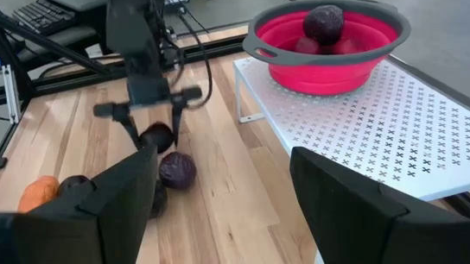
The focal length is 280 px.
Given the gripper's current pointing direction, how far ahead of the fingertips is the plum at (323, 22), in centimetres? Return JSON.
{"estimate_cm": 33.1}
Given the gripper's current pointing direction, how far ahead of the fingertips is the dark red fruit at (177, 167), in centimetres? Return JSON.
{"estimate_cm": 28.6}
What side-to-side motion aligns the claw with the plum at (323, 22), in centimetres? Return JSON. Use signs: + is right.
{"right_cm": 17.3}
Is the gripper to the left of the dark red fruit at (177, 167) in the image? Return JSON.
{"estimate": false}
